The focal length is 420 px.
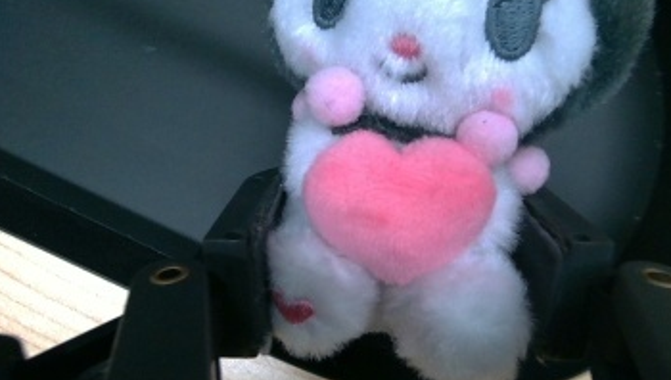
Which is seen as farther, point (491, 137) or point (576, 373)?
point (576, 373)

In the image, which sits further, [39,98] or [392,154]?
[39,98]

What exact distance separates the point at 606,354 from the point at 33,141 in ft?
0.524

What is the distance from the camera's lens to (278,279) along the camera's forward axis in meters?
0.074

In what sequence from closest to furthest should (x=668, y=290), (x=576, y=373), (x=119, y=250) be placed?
(x=668, y=290) < (x=576, y=373) < (x=119, y=250)

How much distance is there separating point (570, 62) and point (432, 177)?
0.091ft

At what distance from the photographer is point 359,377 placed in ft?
0.338

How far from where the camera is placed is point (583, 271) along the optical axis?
69 mm

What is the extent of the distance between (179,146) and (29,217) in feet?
0.141

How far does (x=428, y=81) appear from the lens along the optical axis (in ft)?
0.218

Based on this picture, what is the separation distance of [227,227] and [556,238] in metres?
0.059

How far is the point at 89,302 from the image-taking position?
0.440 feet

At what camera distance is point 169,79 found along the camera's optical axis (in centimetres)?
13.2

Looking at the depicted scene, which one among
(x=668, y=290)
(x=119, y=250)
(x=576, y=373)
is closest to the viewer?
(x=668, y=290)

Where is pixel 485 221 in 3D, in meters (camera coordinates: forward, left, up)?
(0.069, -0.025, -0.005)

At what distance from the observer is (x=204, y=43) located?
0.431 feet

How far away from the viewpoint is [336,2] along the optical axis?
2.66 inches

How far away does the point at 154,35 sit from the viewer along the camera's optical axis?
132 millimetres

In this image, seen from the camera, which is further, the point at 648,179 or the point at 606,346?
the point at 648,179

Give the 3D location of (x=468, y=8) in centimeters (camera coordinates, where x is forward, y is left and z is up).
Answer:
(6.1, -2.0, 2.7)

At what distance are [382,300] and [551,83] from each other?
0.147 feet

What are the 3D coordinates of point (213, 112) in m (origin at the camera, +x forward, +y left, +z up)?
(0.131, 0.038, 0.024)

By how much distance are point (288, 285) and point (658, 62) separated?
133 mm
